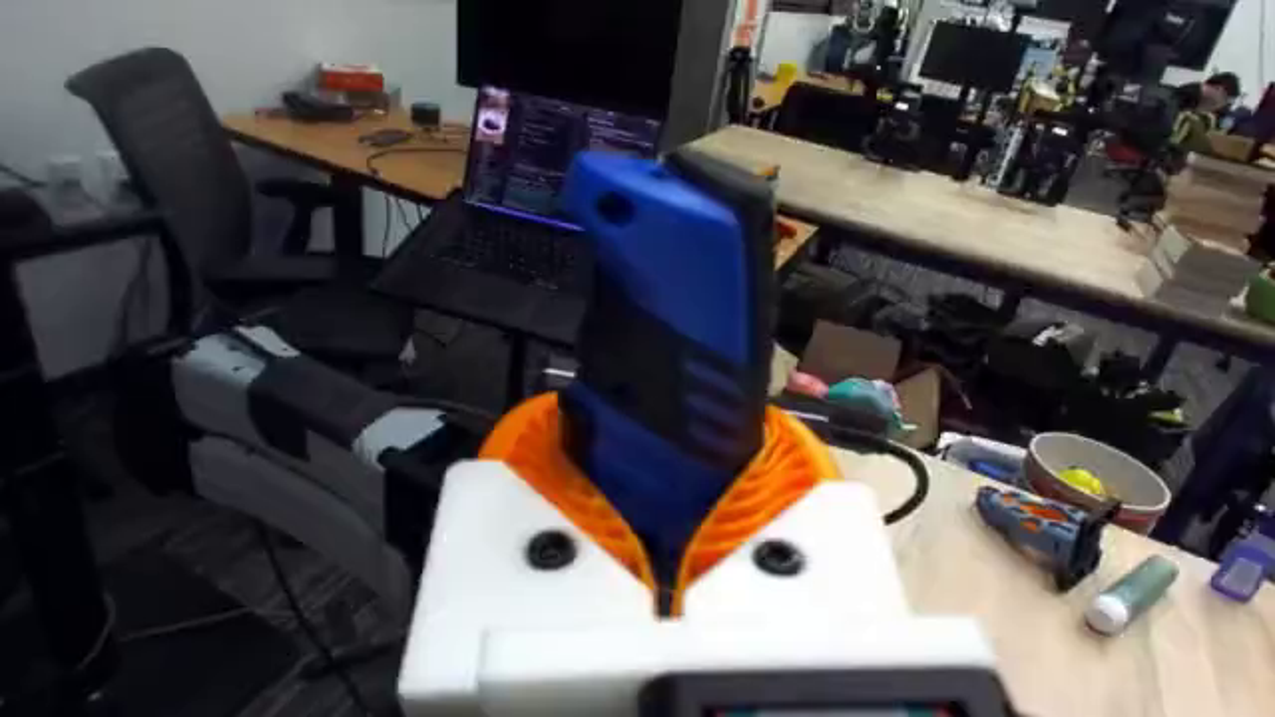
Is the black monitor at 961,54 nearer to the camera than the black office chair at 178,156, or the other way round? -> black office chair
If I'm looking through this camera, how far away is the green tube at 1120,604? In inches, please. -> 24.9
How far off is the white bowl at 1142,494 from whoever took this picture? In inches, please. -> 33.3
